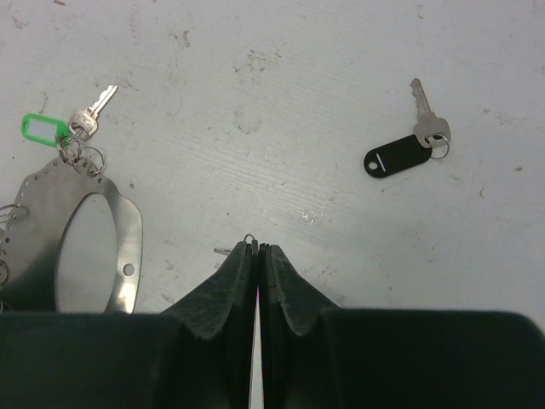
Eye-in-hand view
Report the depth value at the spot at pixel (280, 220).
27.0cm
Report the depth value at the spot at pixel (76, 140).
29.9cm
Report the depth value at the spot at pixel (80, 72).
30.8cm
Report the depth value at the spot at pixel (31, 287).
28.7cm
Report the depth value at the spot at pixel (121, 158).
29.2cm
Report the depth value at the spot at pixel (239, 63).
29.0cm
